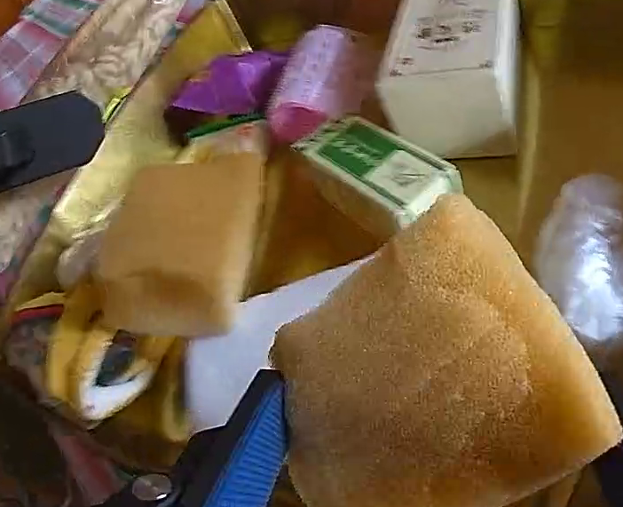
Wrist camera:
[INFO] true distance the white carton @ (454, 65) to the purple wrapper @ (224, 78): 14.9 cm
[INFO] Distance (the green-and-white pack @ (374, 171), the packet @ (126, 29)): 11.8 cm
[INFO] front-most of the white carton @ (454, 65), the purple wrapper @ (224, 78): The white carton
[INFO] lens-to-yellow sponge @ (437, 384) distance: 9.5 cm
[INFO] the spot at (507, 147) vs the spot at (30, 160) closest: The spot at (30, 160)
[INFO] nearest pick (the green-and-white pack @ (374, 171), the spot at (23, 297)): The green-and-white pack @ (374, 171)
[INFO] distance from camera to the packet @ (126, 29): 12.4 cm
[INFO] nearer item, the spot at (42, 79) vs the pink roll @ (312, 83): The spot at (42, 79)
